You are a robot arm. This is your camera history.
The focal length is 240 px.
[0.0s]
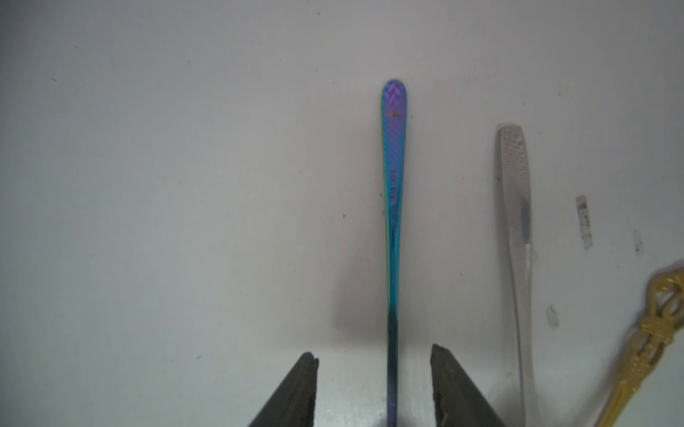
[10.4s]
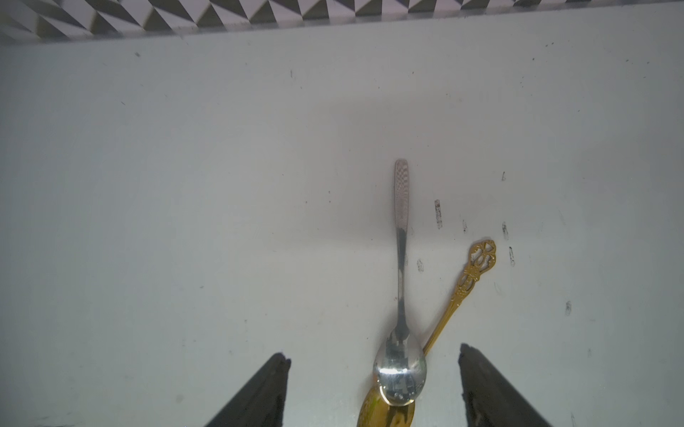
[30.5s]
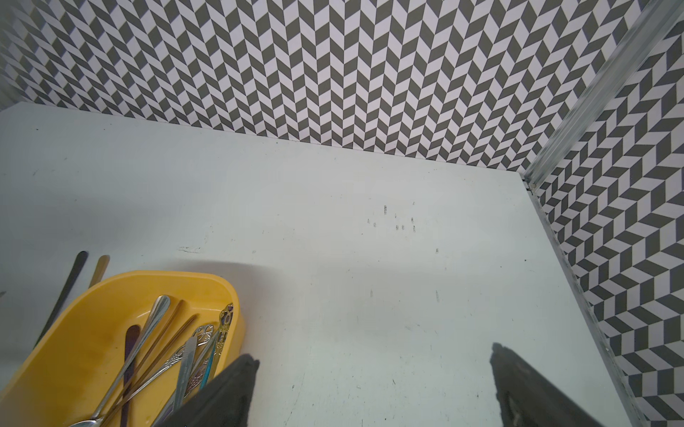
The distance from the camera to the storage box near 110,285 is 10.2 in.
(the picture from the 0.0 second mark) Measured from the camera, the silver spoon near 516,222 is 4.4 in away.
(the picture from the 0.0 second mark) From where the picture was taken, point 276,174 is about 4.9 in away.
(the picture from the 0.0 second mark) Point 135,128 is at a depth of 5.3 in.
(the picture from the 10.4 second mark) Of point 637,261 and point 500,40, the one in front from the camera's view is point 637,261.
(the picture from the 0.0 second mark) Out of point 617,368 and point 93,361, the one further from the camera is point 93,361.
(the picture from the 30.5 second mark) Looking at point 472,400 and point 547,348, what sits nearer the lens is point 472,400.
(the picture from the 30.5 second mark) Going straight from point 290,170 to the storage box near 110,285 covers 12.3 in.
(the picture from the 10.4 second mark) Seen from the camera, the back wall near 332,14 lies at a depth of 8.9 in.
